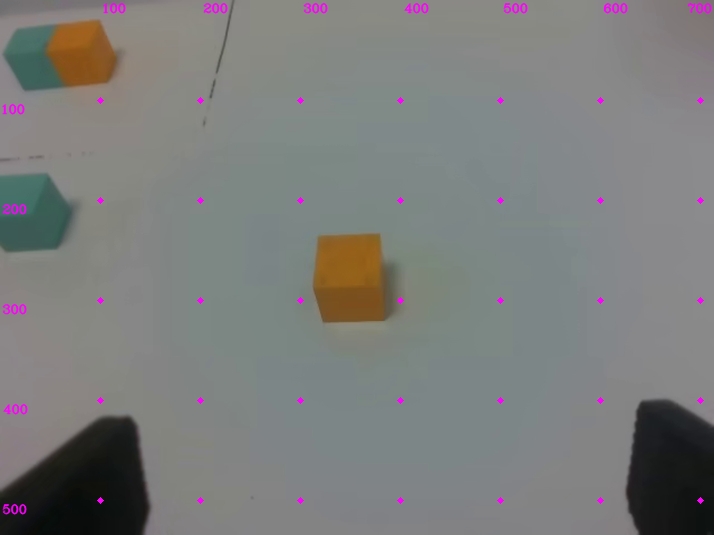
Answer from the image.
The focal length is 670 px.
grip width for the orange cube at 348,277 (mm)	42
